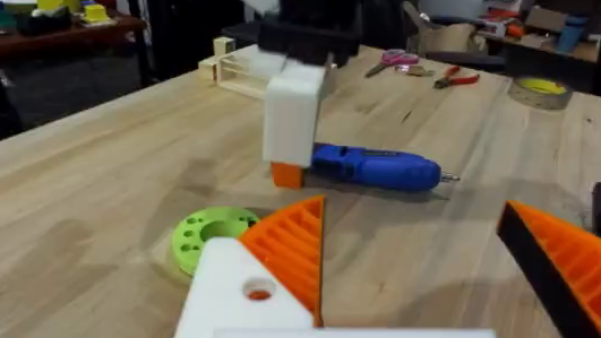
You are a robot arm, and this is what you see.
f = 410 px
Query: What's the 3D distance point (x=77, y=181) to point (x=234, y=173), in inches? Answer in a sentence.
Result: Point (x=77, y=181) and point (x=234, y=173) are 7.1 inches apart.
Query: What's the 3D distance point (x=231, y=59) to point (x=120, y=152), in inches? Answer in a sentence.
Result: Point (x=231, y=59) and point (x=120, y=152) are 11.3 inches apart.
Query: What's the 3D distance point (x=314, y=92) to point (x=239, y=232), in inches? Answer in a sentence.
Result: Point (x=314, y=92) and point (x=239, y=232) are 7.4 inches apart.
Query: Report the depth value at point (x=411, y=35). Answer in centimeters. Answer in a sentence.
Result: Point (x=411, y=35) is at a depth of 147.4 centimeters.
